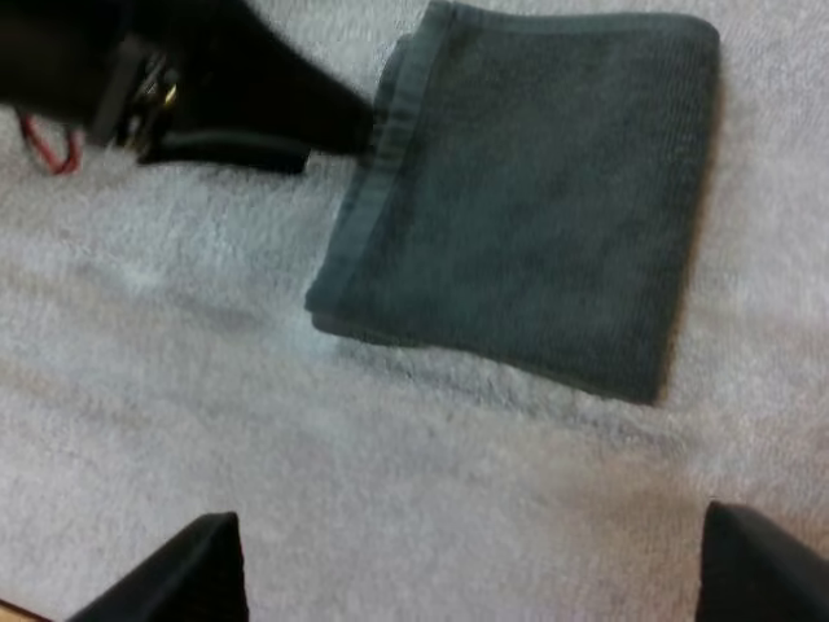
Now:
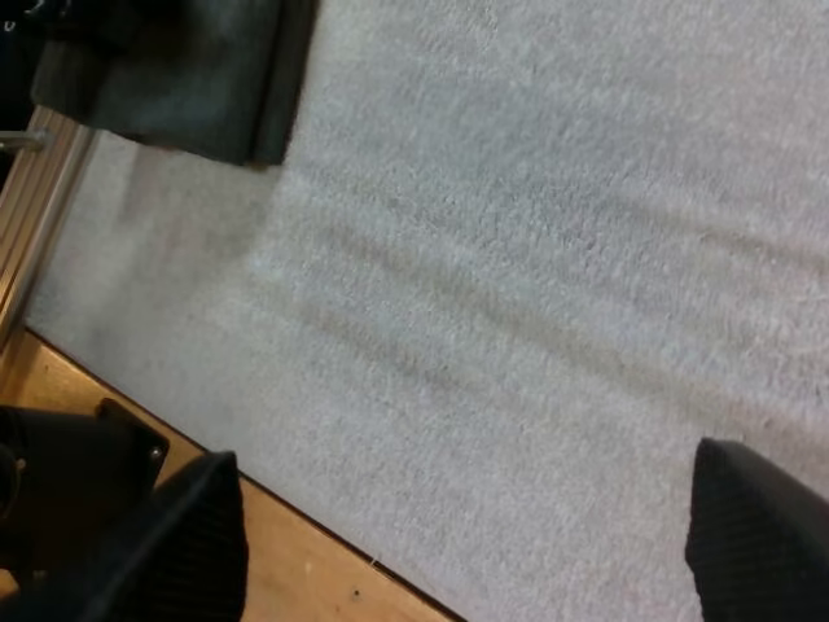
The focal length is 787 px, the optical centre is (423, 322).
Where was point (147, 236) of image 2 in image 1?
out of view
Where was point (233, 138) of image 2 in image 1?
out of view
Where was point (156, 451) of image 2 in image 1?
out of view
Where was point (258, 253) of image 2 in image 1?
out of view
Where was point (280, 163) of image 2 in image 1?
out of view
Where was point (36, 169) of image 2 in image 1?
out of view
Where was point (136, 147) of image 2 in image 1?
out of view
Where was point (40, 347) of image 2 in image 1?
out of view
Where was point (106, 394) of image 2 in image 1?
out of view
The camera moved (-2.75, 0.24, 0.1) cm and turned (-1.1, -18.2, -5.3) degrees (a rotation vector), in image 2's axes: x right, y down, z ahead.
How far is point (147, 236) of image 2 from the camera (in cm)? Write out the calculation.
In image 1: out of view, so can't triangulate
Estimated depth ≈ 58.4 cm
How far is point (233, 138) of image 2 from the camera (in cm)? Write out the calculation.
In image 1: out of view, so can't triangulate
Estimated depth ≈ 49.9 cm
